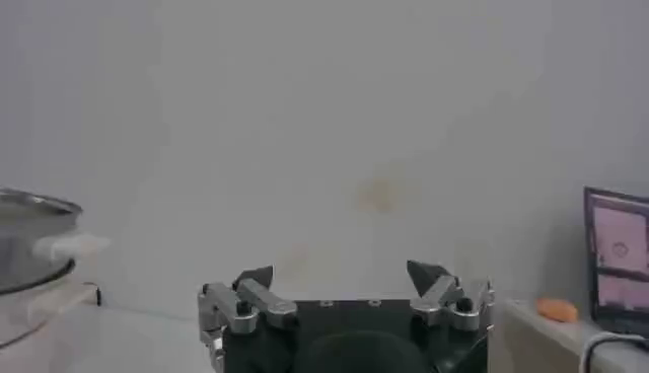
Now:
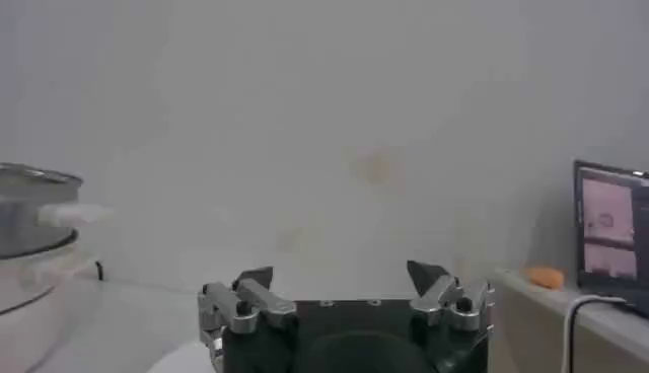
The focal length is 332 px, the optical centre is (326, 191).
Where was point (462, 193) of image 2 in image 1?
[469, 220]
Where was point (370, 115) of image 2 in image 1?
[375, 140]
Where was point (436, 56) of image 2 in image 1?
[441, 82]
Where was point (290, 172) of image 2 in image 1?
[293, 198]
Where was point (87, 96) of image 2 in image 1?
[94, 121]
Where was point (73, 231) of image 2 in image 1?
[70, 261]
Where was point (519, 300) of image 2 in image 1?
[530, 332]
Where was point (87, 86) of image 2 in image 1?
[94, 111]
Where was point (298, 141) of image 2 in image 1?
[302, 166]
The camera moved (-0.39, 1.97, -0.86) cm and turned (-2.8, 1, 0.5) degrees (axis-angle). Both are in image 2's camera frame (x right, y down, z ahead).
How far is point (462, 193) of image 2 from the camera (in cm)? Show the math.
Same point in image 1: (469, 220)
Lens distortion: small
With the camera's turn undone = (469, 220) rotated by (2.8, -1, -0.5) degrees = (462, 202)
Shift in y = 202 - 193 = 9 px, too small to triangulate
Estimated depth ≈ 68.5 cm
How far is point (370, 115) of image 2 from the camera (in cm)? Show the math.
Same point in image 1: (375, 140)
Lens distortion: small
With the camera's turn undone = (375, 140) rotated by (2.8, -1, -0.5) degrees = (369, 123)
Shift in y = 123 - 115 = 8 px, too small to triangulate
Estimated depth ≈ 66.2 cm
